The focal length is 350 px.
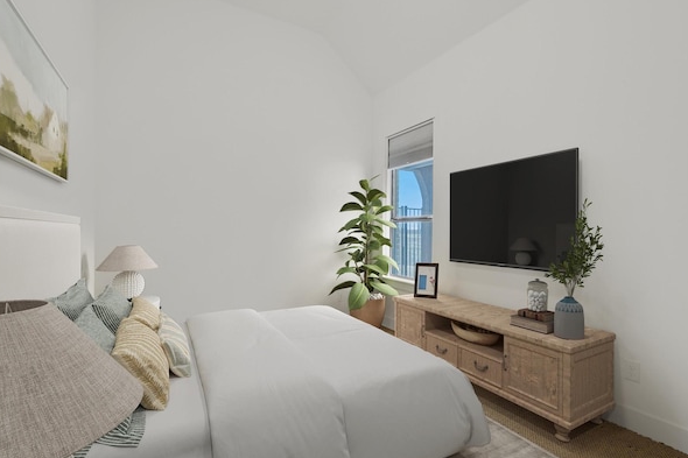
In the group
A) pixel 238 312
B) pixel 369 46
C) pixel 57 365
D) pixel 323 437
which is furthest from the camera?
pixel 369 46

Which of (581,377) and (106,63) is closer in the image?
(581,377)

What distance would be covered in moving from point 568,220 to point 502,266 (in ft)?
1.99

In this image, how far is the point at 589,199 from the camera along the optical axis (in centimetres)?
228

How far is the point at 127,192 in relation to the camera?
10.5 feet

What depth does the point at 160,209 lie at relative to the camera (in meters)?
3.33

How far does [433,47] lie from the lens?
3.46 metres

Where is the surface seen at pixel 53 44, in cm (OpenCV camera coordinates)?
(-156, -99, 186)

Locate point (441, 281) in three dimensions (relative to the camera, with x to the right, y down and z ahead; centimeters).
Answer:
(96, 52, 342)

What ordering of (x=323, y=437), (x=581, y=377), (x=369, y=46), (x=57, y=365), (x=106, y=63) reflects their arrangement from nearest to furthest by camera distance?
(x=57, y=365)
(x=323, y=437)
(x=581, y=377)
(x=106, y=63)
(x=369, y=46)

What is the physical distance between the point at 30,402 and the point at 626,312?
268 centimetres

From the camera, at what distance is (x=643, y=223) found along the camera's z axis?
203 cm

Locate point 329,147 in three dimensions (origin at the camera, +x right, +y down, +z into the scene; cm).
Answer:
(-18, -99, 423)

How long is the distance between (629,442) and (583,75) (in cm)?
224

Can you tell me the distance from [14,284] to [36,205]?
1.82ft

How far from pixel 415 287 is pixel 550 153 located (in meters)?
1.55

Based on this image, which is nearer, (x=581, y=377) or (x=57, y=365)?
(x=57, y=365)

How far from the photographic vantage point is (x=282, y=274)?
3903 mm

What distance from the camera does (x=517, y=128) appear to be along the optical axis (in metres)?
2.74

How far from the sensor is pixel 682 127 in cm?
188

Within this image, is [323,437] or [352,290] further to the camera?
[352,290]

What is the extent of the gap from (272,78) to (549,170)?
294 centimetres

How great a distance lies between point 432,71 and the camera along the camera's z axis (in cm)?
359
